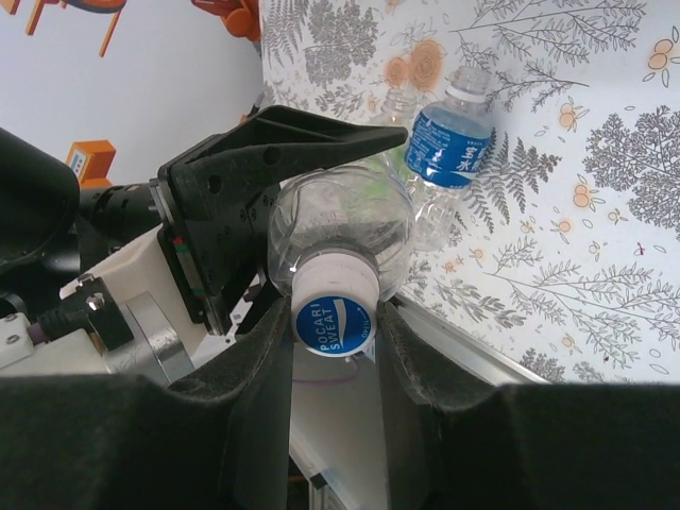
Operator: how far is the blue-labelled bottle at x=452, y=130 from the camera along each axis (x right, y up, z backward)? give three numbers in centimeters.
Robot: (8.6, 9.6, -32.5)
